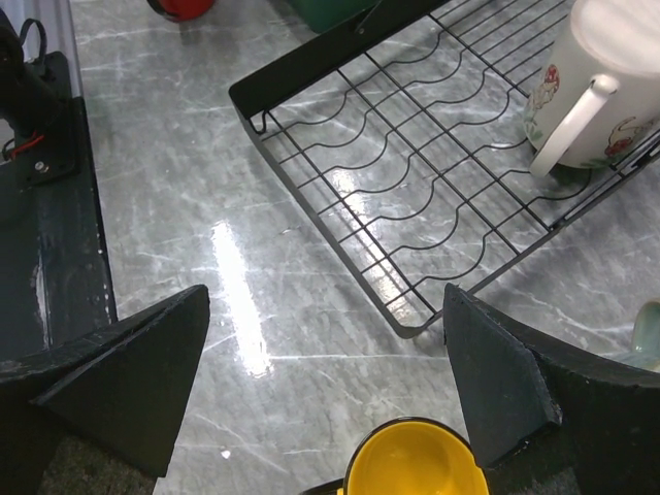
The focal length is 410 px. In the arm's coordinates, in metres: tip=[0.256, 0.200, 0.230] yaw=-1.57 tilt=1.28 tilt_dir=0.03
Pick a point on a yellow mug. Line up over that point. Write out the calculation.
Yellow mug: pixel (414, 456)
Going straight down, the gripper lands at: (360, 364)
Error right in the image: about 0.042 m
Error up in the image: about -0.070 m
Image right, in the arm's axes = (cos(yaw), sin(yaw)) = (cos(-1.57), sin(-1.57)) = (0.001, -1.000)
Image up, in the arm's axes = (-sin(yaw), cos(yaw)) = (1.000, 0.001)
Move = error right * image right + error up * image up = 0.042 * (0.001, -1.000) + (-0.070) * (1.000, 0.001) = (-0.070, -0.042) m
Target = tip + move = (0.256, 0.200) + (-0.070, -0.042) = (0.186, 0.158) m
Distance to move = sqrt((-0.070)^2 + (-0.042)^2) = 0.082 m
Lined up before the move (within 0.02 m)? 0.082 >= 0.02, so no
